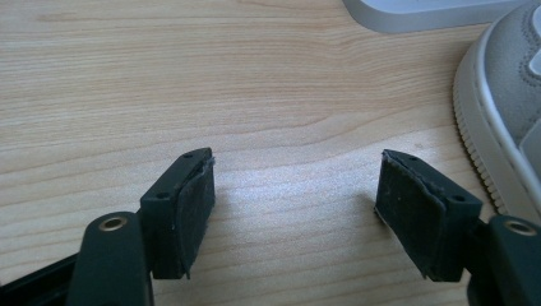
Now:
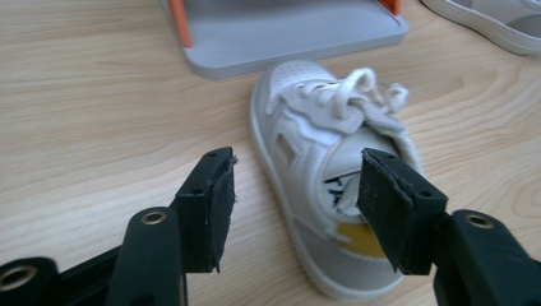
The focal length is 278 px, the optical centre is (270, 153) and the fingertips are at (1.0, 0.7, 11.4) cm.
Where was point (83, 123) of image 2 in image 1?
[218, 73]
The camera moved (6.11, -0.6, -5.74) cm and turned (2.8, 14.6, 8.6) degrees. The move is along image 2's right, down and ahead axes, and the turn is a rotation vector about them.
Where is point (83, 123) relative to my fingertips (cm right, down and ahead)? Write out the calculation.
Same point in image 1: (218, 73)
Lens distortion: small
Corrected for the turn = (218, 73) rotated by (-2.8, -14.6, -8.6) degrees = (129, 96)
Parallax in x = 129 − 83 = 46 px
Pixels from centre = 129 − 270 = -141 px
Depth = (focal length × move right − pixels from centre × move ahead) ÷ parallax = (278 × 6.11 − (-141) × (-5.74)) ÷ 46 = (1698.58 − 809.34) ÷ 46 = 889.24 ÷ 46 = 19.3 cm
Right of the camera = (x − centre x) × depth ÷ focal length = (83 − 270) × 19.3 ÷ 278 = -13.0 cm
Down from the camera = (y − centre y) × depth ÷ focal length = (123 − 153) × 19.3 ÷ 278 = -2.1 cm
Offset = (right, down, depth) − fingertips = (-13.0, -2.1, 19.3) − (1.0, 0.7, 11.4) = (-14.0, -2.8, 7.9) cm
Between the fingers? no
